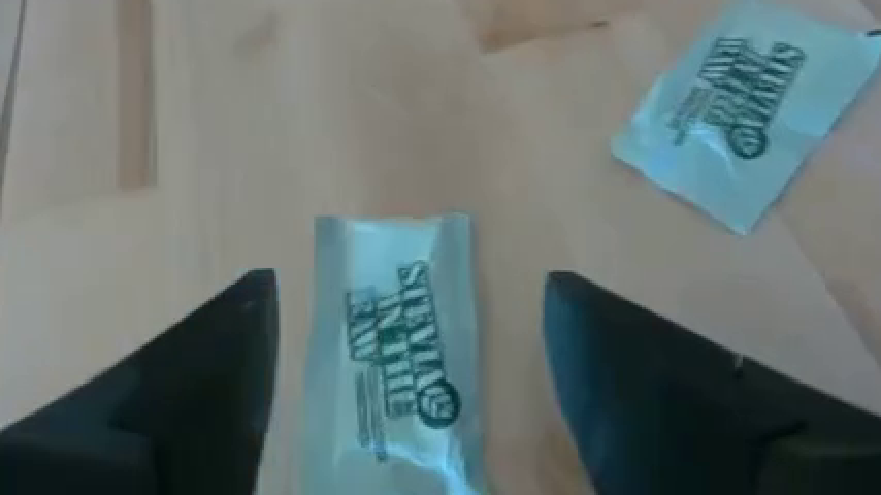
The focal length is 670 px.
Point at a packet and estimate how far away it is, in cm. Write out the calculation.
Position in the image: (390, 423)
Endpoints: (306, 371), (477, 371)
Size in the image = 477 − 306 = 171 px
Real size ≈ 3.4 cm
Depth = focal length × real size / size in the image = 670 × 3.4 / 171 = 13.3 cm
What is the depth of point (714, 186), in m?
0.138
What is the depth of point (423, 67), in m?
0.172
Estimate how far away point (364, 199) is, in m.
0.154
